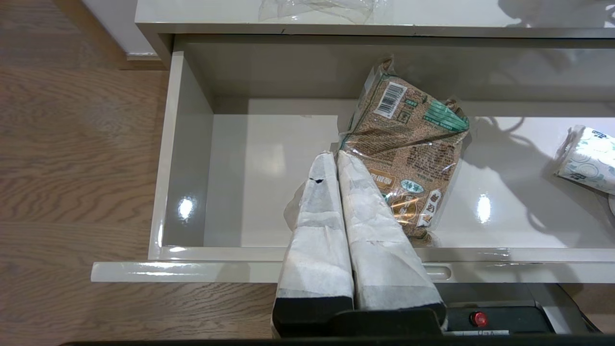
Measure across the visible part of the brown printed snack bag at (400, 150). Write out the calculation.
Actual size ≈ 18.1 cm
Opposite edges: (345, 133), (454, 168)
Apparent size = sqrt((454 - 345)^2 + (168 - 133)^2) = 114 px
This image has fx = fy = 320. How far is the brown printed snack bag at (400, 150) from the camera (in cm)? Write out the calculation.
Distance = focal length * actual size / apparent size = 320 * 18.1 / 114 = 50.8 cm
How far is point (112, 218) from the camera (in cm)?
93.7
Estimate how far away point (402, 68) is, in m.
0.468
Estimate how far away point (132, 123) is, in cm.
101.2
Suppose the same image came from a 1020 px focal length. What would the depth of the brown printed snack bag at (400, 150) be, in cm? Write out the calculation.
Distance = focal length * actual size / apparent size = 1020 * 18.1 / 114 = 161.9 cm
